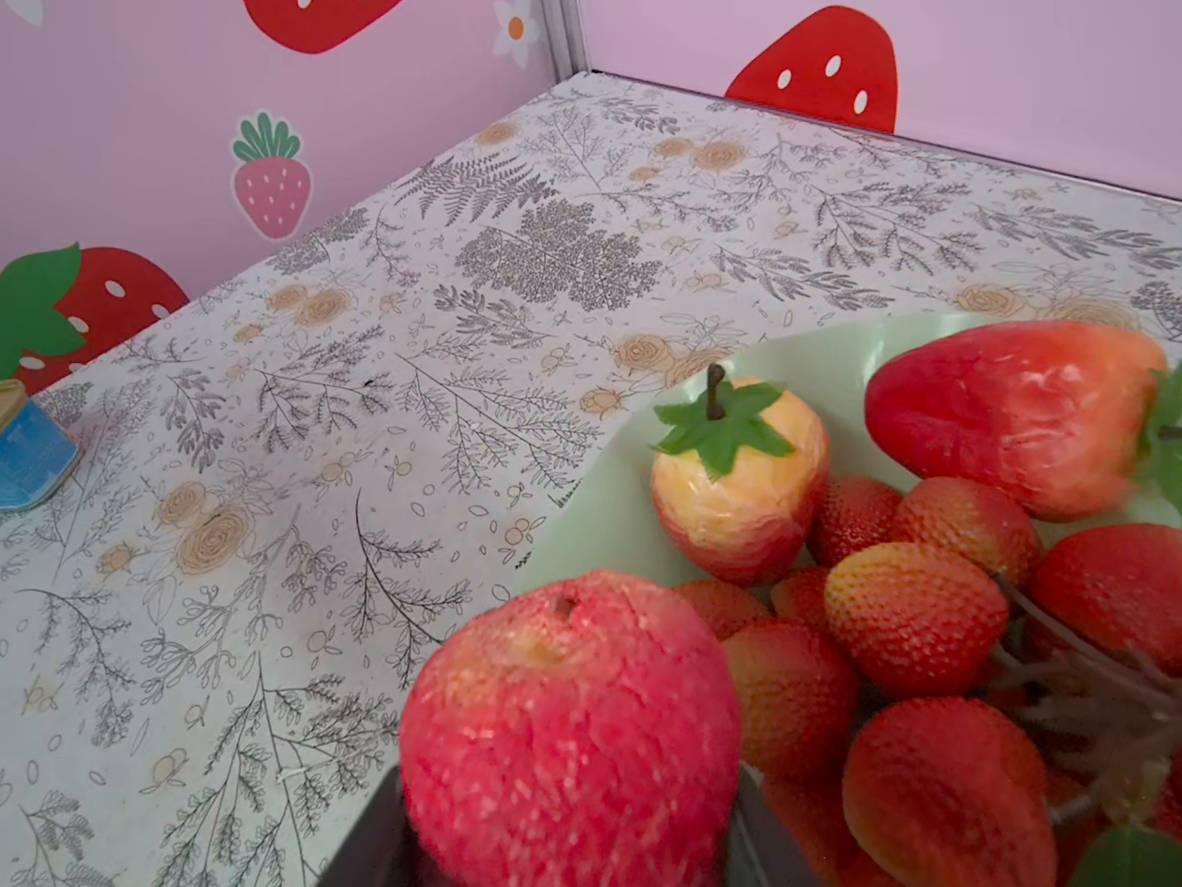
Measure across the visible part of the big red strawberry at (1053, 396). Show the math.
True span: about 5.4 cm
Edges: (1053, 321), (1053, 520)
Span in pixels = 520 - 321 = 199 px
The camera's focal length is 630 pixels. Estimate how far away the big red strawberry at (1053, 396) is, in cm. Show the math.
Depth = focal length * true span / span in pixels = 630 * 5.4 / 199 = 17.1 cm
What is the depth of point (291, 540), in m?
0.313
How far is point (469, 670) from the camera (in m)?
0.080
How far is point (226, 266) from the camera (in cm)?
56.0
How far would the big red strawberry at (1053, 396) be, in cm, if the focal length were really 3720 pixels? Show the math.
Depth = focal length * true span / span in pixels = 3720 * 5.4 / 199 = 100.9 cm
